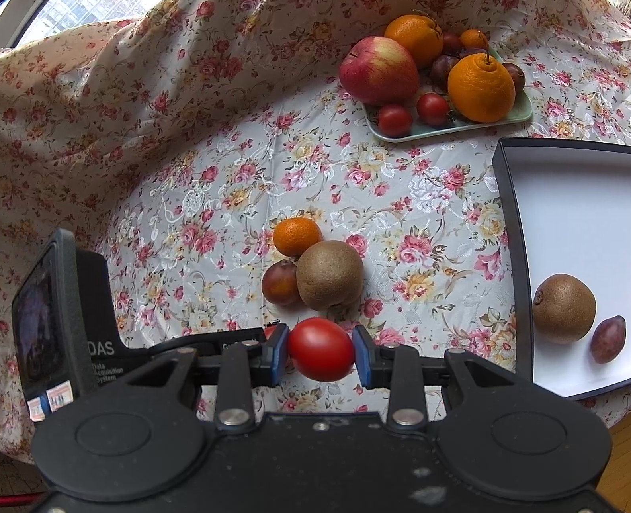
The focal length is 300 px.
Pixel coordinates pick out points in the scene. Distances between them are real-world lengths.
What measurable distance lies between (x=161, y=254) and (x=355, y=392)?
27.1 centimetres

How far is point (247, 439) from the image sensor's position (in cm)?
5.0

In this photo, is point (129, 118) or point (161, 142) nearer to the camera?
point (129, 118)

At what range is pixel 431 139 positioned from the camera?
25.7cm

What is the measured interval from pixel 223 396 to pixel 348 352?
0.066 m

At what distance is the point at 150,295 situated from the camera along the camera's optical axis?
321mm

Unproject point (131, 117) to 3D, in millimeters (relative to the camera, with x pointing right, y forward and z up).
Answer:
(-254, 318, 191)

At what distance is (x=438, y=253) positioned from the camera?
0.753ft

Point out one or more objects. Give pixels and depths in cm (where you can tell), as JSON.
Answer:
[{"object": "green tray", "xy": [442, 132], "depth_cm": 24.4}, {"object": "apple", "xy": [378, 71], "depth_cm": 21.9}, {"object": "red tomato", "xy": [321, 349], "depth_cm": 11.6}, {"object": "plum", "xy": [608, 339]}, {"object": "kiwi", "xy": [564, 308], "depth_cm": 14.8}, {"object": "white box", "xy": [569, 221], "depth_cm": 19.1}]

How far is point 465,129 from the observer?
0.237 m

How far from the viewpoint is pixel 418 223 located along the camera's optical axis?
241mm

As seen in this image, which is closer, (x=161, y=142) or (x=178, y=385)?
(x=178, y=385)

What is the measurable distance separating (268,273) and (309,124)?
0.173m

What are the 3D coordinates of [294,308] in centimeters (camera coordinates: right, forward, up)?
(-1.9, 25.8, -4.6)

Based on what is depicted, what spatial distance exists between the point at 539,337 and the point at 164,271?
1.277 ft

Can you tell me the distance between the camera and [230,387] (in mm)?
67

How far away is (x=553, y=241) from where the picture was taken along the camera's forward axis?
194 mm

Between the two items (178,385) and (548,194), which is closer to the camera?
(178,385)
